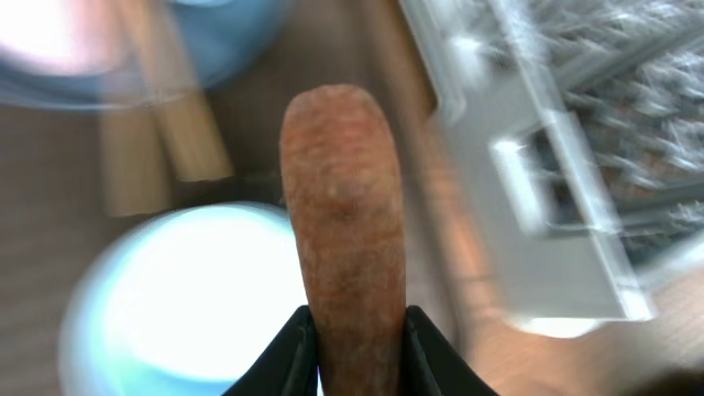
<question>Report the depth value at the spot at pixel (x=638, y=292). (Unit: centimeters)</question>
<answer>17.6 cm</answer>
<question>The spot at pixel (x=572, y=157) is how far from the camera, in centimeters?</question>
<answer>18.9 cm</answer>
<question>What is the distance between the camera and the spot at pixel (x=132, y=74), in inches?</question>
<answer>9.0 in</answer>
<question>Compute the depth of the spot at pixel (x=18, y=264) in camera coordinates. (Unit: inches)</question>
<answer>7.9 in</answer>
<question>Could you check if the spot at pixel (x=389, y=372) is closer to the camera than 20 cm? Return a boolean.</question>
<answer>true</answer>
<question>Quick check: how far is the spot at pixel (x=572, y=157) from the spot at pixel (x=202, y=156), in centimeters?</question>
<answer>22.1 cm</answer>
